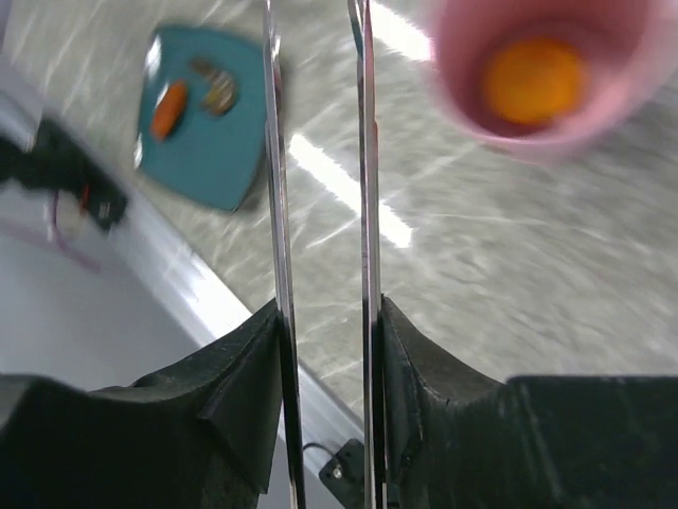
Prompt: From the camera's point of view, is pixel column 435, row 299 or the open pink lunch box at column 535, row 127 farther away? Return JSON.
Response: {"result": "pixel column 435, row 299"}

